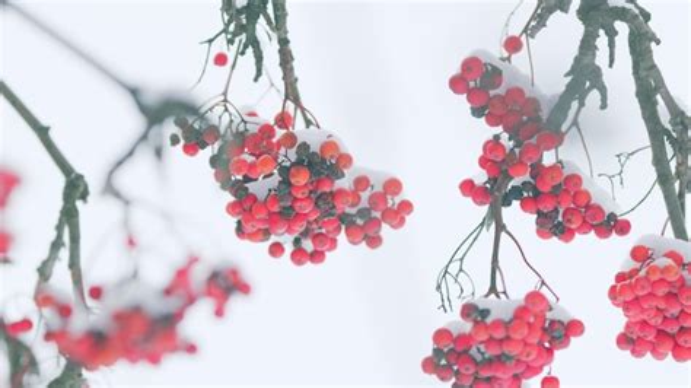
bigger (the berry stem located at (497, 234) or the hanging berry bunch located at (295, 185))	The hanging berry bunch.
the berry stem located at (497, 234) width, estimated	0.004 m.
